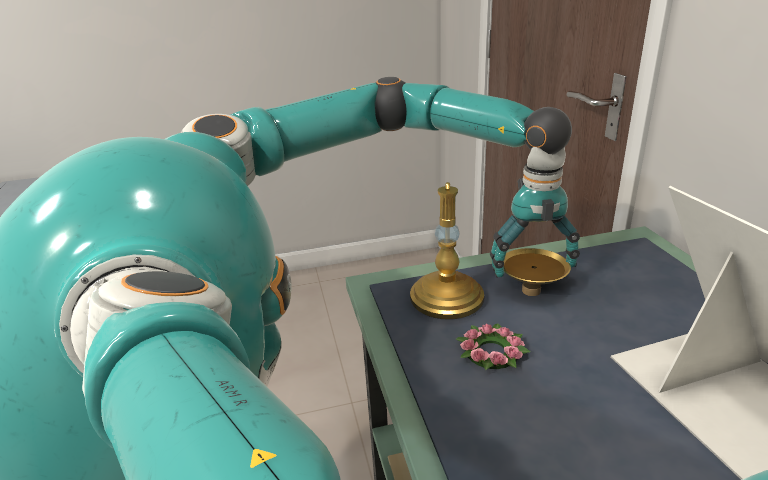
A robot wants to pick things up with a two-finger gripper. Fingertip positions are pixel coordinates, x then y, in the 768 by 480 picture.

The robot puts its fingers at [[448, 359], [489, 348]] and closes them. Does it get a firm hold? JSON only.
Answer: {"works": true}

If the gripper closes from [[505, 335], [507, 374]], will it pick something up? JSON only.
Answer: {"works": false, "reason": "blocked"}

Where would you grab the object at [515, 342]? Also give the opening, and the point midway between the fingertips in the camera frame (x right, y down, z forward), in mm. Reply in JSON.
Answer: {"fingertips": [[486, 349], [511, 376]], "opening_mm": 65, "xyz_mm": [168, 180, 794]}

